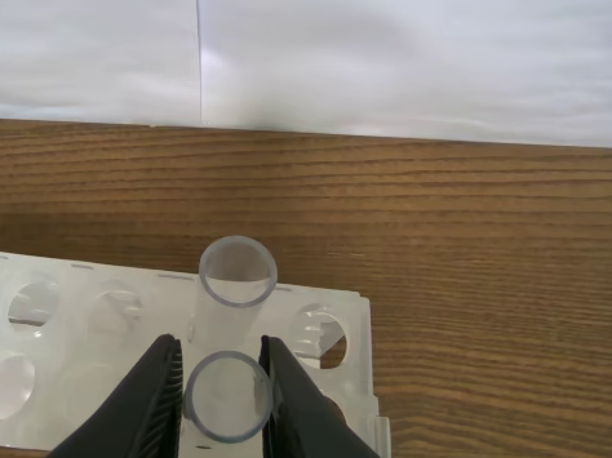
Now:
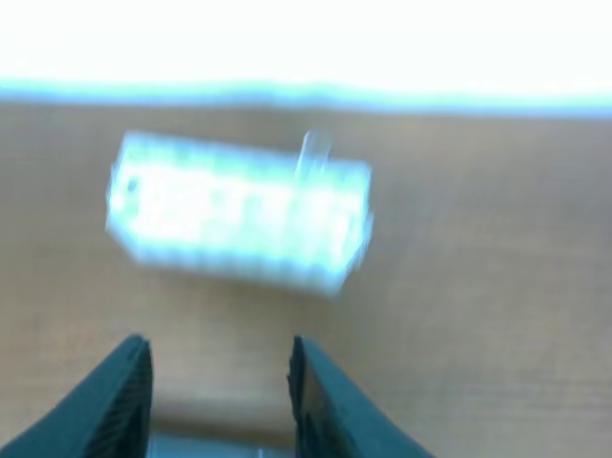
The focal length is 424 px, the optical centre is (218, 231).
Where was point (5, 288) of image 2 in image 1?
out of view
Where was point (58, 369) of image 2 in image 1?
out of view
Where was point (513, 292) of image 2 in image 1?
out of view
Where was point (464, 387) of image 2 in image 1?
out of view
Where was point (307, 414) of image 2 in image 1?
on the gripper
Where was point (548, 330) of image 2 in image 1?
out of view
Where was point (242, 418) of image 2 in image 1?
out of view
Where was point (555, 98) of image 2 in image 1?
out of view
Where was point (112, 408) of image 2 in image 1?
on the gripper
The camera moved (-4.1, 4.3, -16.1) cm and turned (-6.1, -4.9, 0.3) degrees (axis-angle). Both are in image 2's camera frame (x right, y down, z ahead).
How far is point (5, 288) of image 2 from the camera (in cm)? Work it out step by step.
Match in image 1: out of view, so can't triangulate
Estimated depth ~ 37.9 cm
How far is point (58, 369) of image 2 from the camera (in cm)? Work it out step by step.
Match in image 1: out of view, so can't triangulate
Estimated depth ~ 34.8 cm
